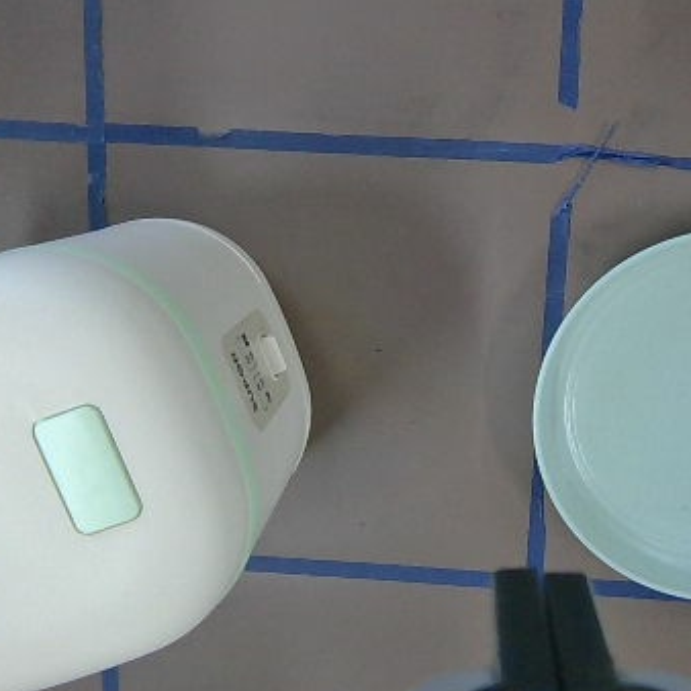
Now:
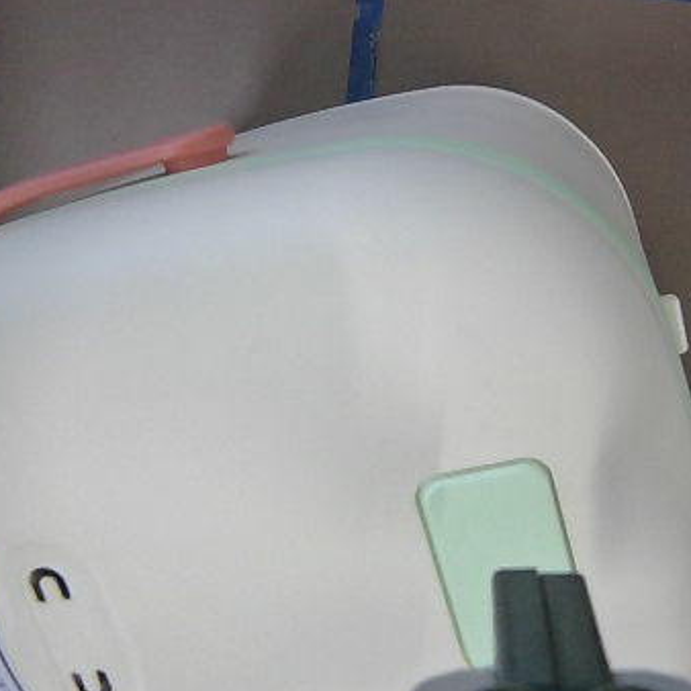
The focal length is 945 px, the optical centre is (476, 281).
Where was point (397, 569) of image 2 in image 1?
[29, 478]
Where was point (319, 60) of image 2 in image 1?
[69, 212]
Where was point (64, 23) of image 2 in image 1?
out of view
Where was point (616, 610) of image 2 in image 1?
[155, 489]
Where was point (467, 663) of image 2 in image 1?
[76, 530]
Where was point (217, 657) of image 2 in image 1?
out of view
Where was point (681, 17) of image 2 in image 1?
[298, 162]
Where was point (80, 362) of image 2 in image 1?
out of view
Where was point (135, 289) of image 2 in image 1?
out of view
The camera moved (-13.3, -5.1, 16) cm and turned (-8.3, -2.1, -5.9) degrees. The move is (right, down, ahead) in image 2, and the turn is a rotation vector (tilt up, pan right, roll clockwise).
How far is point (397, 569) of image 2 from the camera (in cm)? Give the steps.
Same point in image 1: (29, 478)
Lens distortion: small
With the camera's turn undone = (29, 478) rotated by (8.3, 2.1, 5.9) degrees = (67, 293)
Shift in x = 67 - 397 = -330 px
Pixels from centre = 67 - 476 = -409 px
Depth = (focal length * move right - pixels from centre * move ahead) / shift = (945 * (-13.3) - (-409) * 16) / (-330) = (-12568.5 - (-6544)) / (-330) = -6024.5 / (-330) = 18.3 cm
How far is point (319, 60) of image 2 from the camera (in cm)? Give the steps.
Same point in image 1: (69, 212)
Lens distortion: small
With the camera's turn undone = (69, 212) rotated by (8.3, 2.1, 5.9) degrees = (116, 34)
Shift in x = 116 - 319 = -203 px
Pixels from centre = 116 - 476 = -360 px
Depth = (focal length * move right - pixels from centre * move ahead) / shift = (945 * (-13.3) - (-360) * 16) / (-203) = (-12568.5 - (-5760)) / (-203) = -6808.5 / (-203) = 33.5 cm
